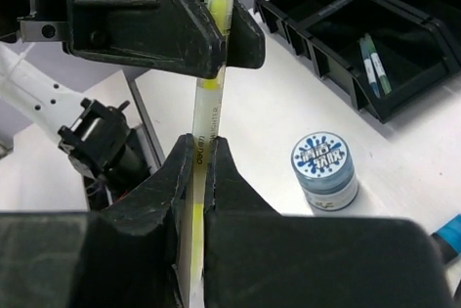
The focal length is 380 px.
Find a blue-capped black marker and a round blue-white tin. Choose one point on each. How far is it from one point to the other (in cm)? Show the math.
Blue-capped black marker: at (458, 234), depth ≈ 36.2 cm
Round blue-white tin: at (321, 160), depth ≈ 41.2 cm
Offset in the image plane ≈ 13.4 cm
Depth offset = 41.2 - 36.2 = 5.0 cm
Total distance = √(offset in the image plane² + depth offset²) = √(13.4² + 5.0²) = 14.3 cm
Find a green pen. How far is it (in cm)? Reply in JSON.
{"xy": [380, 70], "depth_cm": 53.9}
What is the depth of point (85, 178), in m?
0.64
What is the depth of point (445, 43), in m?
0.46
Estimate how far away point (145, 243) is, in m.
0.04
